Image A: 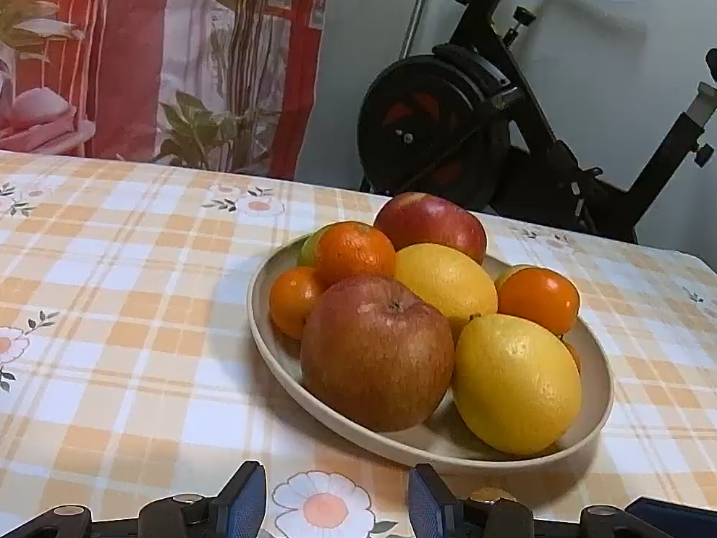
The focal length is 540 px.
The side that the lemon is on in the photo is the right.
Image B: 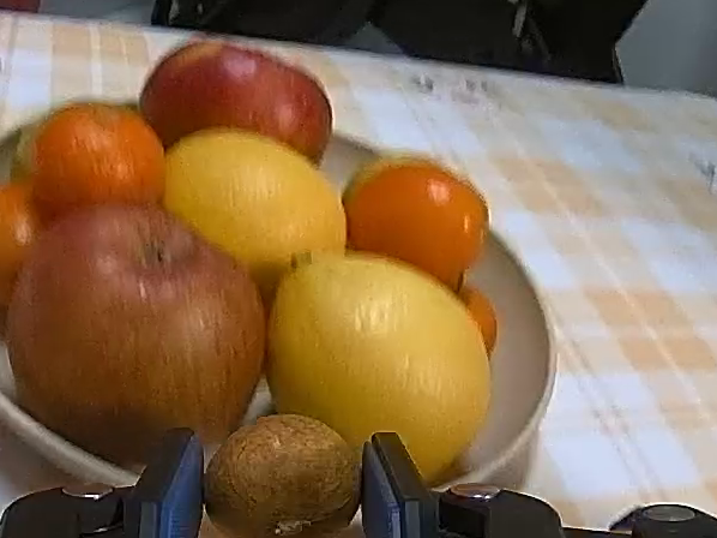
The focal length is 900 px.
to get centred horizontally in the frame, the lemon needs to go right.
